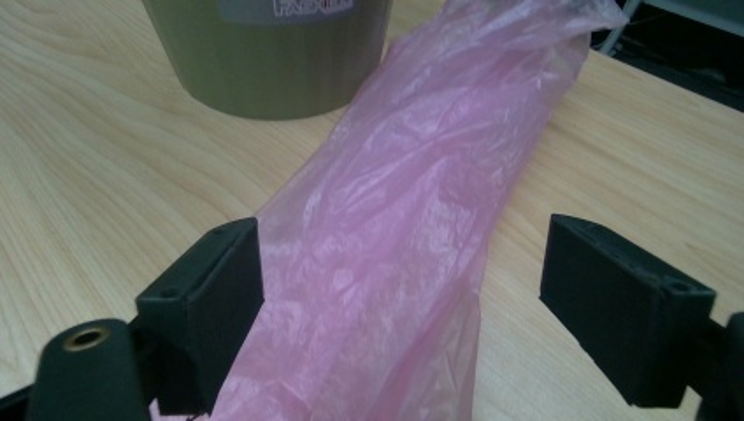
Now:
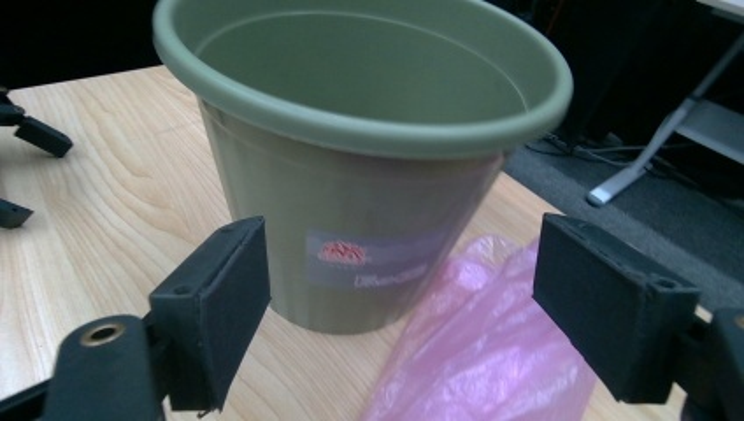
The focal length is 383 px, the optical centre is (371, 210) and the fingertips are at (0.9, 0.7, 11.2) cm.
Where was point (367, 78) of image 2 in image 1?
out of view
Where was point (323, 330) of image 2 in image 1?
[265, 118]
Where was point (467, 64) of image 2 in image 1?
out of view
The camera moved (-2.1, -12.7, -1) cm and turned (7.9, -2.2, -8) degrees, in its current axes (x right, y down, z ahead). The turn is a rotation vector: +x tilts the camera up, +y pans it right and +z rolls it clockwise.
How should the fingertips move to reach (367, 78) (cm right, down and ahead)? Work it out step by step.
Match in image 1: out of view, so can't triangulate
Depth ~ 29.9 cm
Right of the camera = (x - centre x) * depth / focal length = (367 - 371) * 29.9 / 383 = -0.3 cm
Down from the camera = (y - centre y) * depth / focal length = (78 - 210) * 29.9 / 383 = -10.3 cm
From the fingertips = (right, down, depth) - fingertips = (-0.3, -10.3, 29.9) - (0.9, 0.7, 11.2) = (-1.2, -11.0, 18.7) cm
Between the fingers? no
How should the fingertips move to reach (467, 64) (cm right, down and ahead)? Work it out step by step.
Match in image 1: out of view, so can't triangulate
Depth ~ 26.8 cm
Right of the camera = (x - centre x) * depth / focal length = (467 - 371) * 26.8 / 383 = 6.7 cm
Down from the camera = (y - centre y) * depth / focal length = (64 - 210) * 26.8 / 383 = -10.2 cm
From the fingertips = (right, down, depth) - fingertips = (6.7, -10.2, 26.8) - (0.9, 0.7, 11.2) = (5.8, -10.9, 15.6) cm
Between the fingers? no
